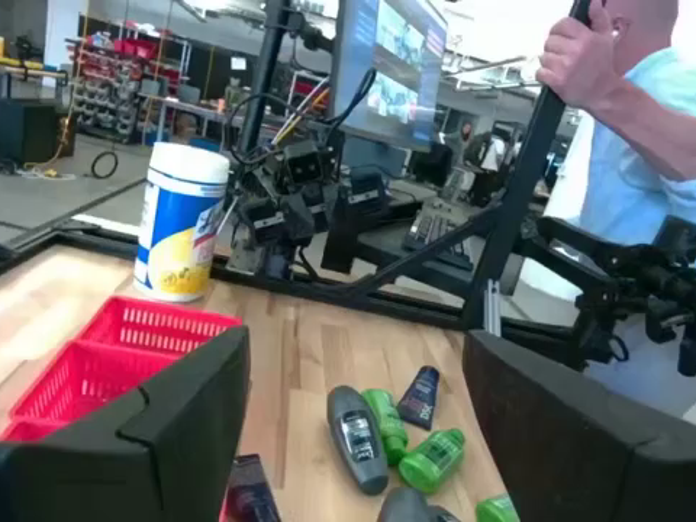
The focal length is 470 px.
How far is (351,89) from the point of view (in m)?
0.84

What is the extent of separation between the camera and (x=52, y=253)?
661 mm

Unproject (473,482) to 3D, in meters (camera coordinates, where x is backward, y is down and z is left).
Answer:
(-0.463, 0.216, -0.122)

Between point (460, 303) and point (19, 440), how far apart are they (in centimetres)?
69.0

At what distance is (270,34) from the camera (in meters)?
0.89

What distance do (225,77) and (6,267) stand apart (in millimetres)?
3255

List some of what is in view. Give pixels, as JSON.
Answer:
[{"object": "light blue shirt", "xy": [631, 186]}]

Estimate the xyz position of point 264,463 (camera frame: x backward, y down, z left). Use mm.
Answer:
(-411, 180, 75)

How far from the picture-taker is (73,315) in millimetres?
534

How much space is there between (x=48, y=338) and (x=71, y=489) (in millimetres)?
537

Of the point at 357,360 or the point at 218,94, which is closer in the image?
the point at 357,360

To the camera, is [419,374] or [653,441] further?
[419,374]

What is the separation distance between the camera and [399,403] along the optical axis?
537 millimetres

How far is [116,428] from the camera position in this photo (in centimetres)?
5.9

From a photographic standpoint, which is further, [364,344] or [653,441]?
[364,344]

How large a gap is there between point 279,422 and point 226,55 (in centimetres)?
351.7

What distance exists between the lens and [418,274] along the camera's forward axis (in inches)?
33.76

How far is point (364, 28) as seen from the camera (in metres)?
0.85
